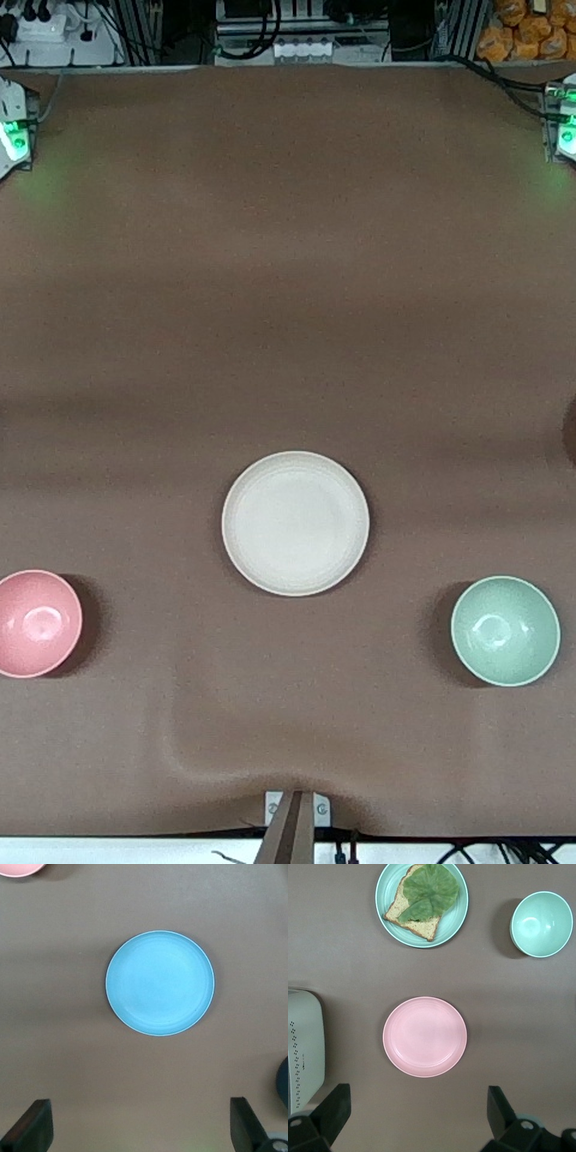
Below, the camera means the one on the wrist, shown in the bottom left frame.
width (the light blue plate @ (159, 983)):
20.6 centimetres.
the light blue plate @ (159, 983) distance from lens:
58.3 centimetres.
